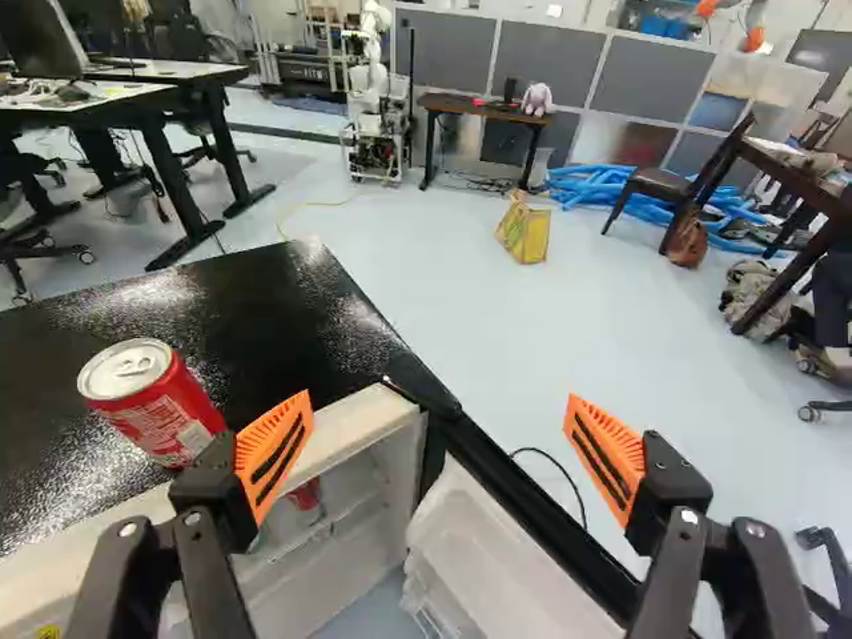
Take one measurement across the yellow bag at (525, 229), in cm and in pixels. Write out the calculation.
Actual size ≈ 32.5 cm
Edge pixels: (515, 259), (533, 209)
Size in pixels = √((533 - 515)² + (259 - 209)²) = 53 px
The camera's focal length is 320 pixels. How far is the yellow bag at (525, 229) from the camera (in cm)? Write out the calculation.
Distance = focal length · actual size / size in pixels = 320 · 32.5 / 53 = 196.2 cm
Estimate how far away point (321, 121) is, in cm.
411.5
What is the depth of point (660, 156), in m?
3.012
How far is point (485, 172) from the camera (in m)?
3.133
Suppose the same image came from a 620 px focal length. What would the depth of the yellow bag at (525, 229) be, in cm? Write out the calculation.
Distance = focal length · actual size / size in pixels = 620 · 32.5 / 53 = 380.2 cm
